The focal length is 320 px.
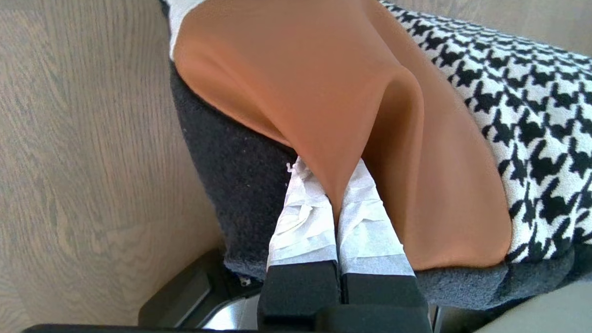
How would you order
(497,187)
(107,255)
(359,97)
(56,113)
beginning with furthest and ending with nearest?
(107,255), (56,113), (497,187), (359,97)

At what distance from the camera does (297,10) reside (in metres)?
0.15

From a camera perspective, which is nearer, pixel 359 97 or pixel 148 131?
pixel 359 97

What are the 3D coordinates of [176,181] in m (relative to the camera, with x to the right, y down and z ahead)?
(-0.197, 0.026, 0.526)

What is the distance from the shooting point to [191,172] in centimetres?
53.3

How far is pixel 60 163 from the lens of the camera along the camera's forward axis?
44.1 cm

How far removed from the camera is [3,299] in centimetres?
46.0

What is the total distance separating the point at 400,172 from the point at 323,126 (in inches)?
1.42

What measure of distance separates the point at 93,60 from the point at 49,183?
0.18 metres

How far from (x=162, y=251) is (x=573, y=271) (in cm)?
54.6

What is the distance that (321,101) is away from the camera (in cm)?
12.7

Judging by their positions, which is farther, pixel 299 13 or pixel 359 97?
pixel 299 13

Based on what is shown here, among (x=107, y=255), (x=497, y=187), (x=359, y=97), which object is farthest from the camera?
(x=107, y=255)

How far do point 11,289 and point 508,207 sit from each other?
2.036 ft

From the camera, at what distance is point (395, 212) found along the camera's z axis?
129 millimetres

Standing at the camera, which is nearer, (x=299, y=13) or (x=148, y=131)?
(x=299, y=13)

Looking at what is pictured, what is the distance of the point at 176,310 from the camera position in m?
0.36

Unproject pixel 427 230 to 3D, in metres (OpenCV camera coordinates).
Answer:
(0.055, 0.026, 0.132)

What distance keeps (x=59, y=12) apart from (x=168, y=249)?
0.38 metres

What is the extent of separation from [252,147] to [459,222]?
0.10 meters

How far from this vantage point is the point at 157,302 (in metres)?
0.47

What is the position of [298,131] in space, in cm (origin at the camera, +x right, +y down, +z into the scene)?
(0.1, -1.4, 12.6)

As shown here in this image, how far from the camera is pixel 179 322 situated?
13.71 inches
